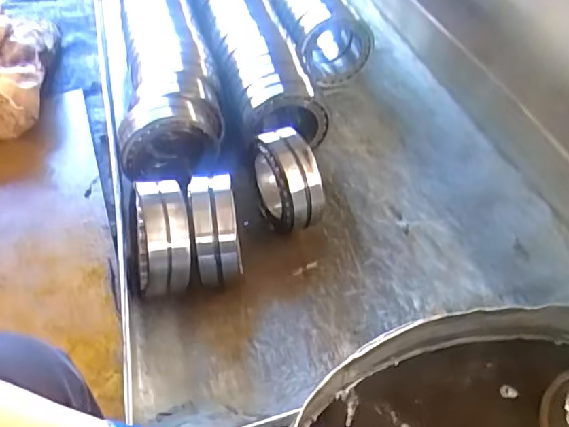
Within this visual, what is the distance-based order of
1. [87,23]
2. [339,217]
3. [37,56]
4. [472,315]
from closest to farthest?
1. [472,315]
2. [339,217]
3. [37,56]
4. [87,23]

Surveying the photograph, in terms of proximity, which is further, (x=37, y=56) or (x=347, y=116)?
(x=37, y=56)

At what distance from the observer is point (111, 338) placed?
2.859ft

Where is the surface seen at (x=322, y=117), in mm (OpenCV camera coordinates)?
(66, -166, 928)

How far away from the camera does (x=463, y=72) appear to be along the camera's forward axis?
3.514ft

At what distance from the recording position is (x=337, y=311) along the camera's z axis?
783 mm

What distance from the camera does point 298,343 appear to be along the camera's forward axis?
751mm

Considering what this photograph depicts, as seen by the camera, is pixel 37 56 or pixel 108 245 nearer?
pixel 108 245

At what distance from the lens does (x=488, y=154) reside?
3.183 feet

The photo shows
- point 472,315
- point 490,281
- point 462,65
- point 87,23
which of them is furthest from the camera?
point 87,23

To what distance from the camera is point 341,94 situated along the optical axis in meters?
1.138

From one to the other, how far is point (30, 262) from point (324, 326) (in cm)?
56.5

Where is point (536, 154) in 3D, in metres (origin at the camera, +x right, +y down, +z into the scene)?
(0.433, -0.102, 0.922)

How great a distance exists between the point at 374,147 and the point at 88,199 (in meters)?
0.576

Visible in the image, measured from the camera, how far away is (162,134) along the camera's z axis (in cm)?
86.9

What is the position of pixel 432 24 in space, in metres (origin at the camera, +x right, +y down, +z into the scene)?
(0.323, -0.413, 1.171)

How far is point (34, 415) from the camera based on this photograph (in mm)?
311

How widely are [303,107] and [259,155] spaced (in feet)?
0.444

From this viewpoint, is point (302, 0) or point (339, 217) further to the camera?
point (302, 0)

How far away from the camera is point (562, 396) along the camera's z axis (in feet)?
1.693

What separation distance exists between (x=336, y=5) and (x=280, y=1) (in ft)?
0.447

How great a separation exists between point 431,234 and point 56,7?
1.353 meters

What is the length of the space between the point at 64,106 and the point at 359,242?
764 millimetres
